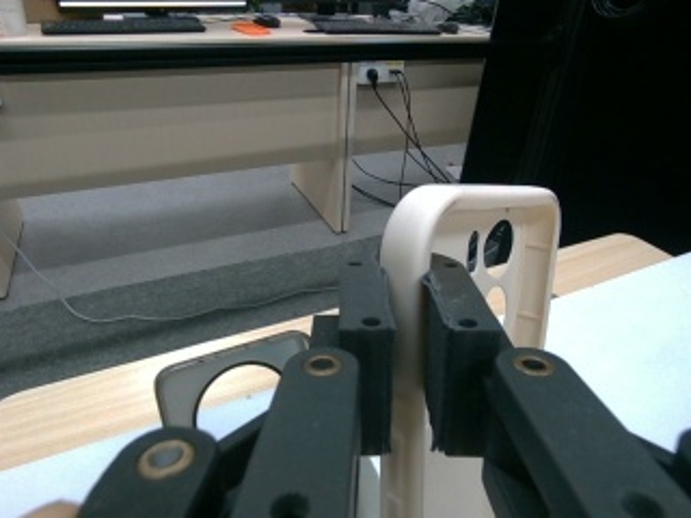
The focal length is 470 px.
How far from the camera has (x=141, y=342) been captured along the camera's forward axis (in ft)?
4.545

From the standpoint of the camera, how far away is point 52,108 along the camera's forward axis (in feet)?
4.351

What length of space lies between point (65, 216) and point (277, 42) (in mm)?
1272

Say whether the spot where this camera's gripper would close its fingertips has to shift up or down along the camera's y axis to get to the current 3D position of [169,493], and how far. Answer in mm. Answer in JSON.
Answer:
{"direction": "down", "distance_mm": 18}

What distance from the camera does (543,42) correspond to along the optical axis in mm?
1288

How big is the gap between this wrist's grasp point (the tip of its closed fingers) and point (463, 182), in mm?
1567

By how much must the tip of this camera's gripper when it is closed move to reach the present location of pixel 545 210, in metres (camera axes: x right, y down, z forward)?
(0.061, -0.026, 0.058)

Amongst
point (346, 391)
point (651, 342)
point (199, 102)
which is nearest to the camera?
point (346, 391)

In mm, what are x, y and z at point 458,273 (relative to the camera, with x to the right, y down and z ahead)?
(24, 3, 99)

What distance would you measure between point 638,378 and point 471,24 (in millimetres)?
1732

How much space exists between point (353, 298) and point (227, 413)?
0.320 m

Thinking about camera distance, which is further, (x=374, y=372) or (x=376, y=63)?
(x=376, y=63)

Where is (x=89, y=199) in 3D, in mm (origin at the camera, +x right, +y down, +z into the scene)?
(-1139, -265, 2117)

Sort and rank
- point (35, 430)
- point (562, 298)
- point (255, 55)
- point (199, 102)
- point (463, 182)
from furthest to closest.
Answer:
point (463, 182), point (199, 102), point (255, 55), point (562, 298), point (35, 430)

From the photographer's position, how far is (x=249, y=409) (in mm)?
377

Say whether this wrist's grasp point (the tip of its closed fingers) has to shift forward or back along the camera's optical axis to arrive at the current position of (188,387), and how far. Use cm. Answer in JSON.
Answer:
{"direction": "forward", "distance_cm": 11.0}

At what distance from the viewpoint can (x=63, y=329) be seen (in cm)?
142.3

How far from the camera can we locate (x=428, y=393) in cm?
9.2

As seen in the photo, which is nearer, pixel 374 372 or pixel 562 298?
pixel 374 372

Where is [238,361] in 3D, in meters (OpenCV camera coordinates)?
(-0.053, 0.052, 0.237)

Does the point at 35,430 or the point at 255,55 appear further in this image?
the point at 255,55

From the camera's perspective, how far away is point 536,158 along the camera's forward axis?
1.420 meters

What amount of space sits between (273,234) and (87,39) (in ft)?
2.982

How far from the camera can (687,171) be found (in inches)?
42.05

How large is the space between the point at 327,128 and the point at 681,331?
1.374m

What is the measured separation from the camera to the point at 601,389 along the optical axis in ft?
1.325

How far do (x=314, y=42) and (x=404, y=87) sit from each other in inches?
16.33
